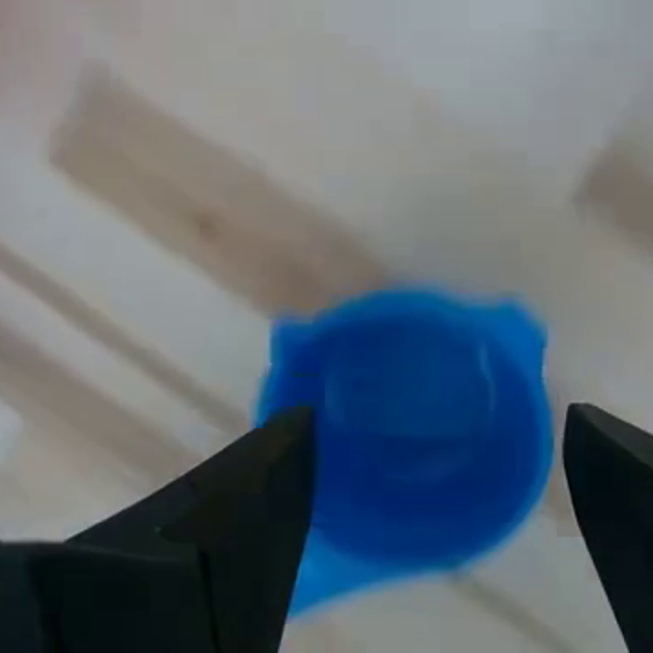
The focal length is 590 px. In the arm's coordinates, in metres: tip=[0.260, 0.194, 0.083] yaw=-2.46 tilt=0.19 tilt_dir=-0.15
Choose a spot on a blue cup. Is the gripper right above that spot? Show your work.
Blue cup: pixel (412, 365)
Going straight down, the gripper lands at: (457, 336)
Error right in the picture ≈ -0.014 m
Error up in the picture ≈ -0.009 m
Picture right, in the arm's axes = (cos(yaw), sin(yaw)) = (cos(-2.46), sin(-2.46)) = (-0.777, -0.630)
Picture up, in the arm's axes = (-sin(yaw), cos(yaw)) = (0.630, -0.777)
Move = error right · picture right + error up · picture up = -0.014 · (-0.777, -0.630) + (-0.009) · (0.630, -0.777) = (0.005, 0.016) m
Target = tip + move = (0.260, 0.194) + (0.005, 0.016) = (0.265, 0.210) m
Distance to move = √(0.005² + 0.016²) = 0.017 m
Lined up (within 0.02 m)? 0.017 < 0.02, so yes
